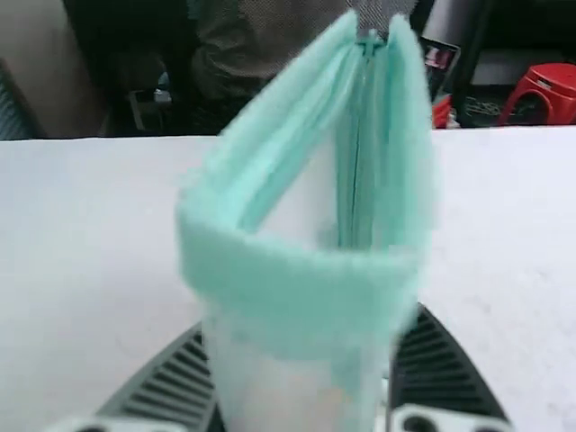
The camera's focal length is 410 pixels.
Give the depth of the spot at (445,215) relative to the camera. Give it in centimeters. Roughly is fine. 40 cm
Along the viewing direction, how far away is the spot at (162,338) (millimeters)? 280 mm
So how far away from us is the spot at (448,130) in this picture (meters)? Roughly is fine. 0.53 m
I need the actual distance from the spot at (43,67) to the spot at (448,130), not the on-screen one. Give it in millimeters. 1011 mm
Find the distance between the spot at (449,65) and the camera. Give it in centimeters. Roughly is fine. 144 cm
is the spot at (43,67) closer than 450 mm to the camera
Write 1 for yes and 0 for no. 0
